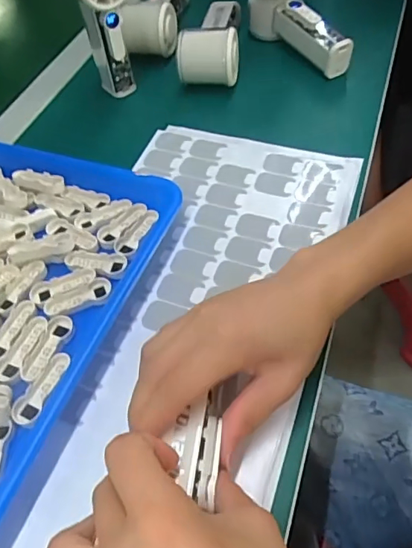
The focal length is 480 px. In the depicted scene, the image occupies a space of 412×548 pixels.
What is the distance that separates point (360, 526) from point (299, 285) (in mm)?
278

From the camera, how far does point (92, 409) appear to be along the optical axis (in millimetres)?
318

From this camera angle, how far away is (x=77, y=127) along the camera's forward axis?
52.4 cm

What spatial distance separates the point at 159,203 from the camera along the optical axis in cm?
39.7

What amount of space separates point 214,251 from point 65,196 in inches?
5.67

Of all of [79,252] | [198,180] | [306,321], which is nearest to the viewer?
[306,321]

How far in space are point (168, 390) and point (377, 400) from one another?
11.58 inches

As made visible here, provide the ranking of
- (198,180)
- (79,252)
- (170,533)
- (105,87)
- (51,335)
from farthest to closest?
1. (105,87)
2. (198,180)
3. (79,252)
4. (51,335)
5. (170,533)

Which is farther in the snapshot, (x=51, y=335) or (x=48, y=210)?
(x=48, y=210)

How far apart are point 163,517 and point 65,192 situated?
0.995 feet

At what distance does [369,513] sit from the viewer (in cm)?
44.7

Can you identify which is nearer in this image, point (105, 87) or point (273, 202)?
point (273, 202)

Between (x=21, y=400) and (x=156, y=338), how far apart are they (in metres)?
0.100

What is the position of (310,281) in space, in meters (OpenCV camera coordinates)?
(0.064, 0.005, 0.298)

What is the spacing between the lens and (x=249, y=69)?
52.2 cm

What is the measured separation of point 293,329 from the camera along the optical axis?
0.929ft

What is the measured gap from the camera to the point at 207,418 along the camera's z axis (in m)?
0.281

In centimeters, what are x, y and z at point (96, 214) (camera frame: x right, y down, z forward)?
(-9.3, -5.1, 40.5)

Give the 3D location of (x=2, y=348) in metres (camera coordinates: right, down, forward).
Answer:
(-0.144, 0.053, 0.342)

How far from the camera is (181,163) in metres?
0.444

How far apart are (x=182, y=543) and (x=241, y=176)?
1.022 ft

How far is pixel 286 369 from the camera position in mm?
279

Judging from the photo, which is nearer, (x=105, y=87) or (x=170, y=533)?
(x=170, y=533)
